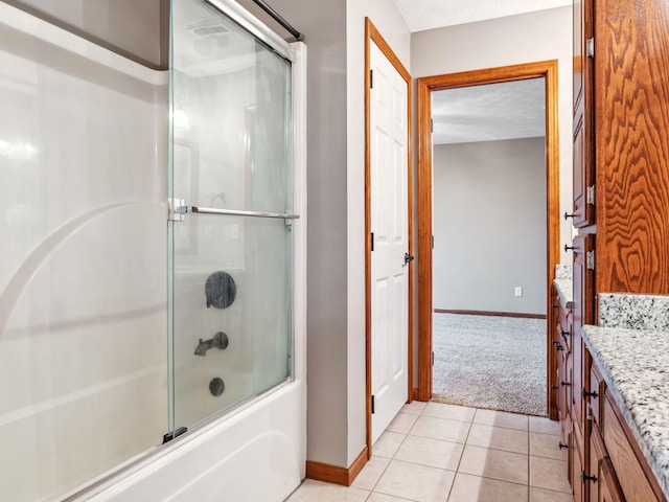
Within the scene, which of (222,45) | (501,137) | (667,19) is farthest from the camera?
(501,137)

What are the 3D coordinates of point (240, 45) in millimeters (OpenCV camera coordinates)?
(-365, -802, 1855)

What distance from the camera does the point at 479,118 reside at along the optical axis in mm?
5527

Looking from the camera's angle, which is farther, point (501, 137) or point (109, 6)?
point (501, 137)

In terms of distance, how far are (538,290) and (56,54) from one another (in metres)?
6.21

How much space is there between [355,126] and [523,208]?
16.3 ft

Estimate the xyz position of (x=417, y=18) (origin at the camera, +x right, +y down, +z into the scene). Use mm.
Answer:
(536, -1499, 3062)

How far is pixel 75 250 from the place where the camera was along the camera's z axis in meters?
1.78

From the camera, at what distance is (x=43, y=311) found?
166 cm

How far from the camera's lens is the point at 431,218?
3.25 m

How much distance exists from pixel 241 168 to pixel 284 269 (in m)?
0.50

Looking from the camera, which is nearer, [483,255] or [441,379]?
[441,379]

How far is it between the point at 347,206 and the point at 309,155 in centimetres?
30

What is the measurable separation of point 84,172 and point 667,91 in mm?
1898

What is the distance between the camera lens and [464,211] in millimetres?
6824

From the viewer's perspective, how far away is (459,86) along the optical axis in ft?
10.5

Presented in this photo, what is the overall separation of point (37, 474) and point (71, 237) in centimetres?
82

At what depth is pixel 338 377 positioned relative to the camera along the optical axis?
2.14 meters

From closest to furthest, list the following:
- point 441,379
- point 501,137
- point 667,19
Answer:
point 667,19
point 441,379
point 501,137

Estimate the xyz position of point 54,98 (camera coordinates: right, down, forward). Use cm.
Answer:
(-100, -54, 169)

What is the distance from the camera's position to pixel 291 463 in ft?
6.73

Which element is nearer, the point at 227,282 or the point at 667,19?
the point at 667,19

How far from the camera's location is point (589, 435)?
136 cm
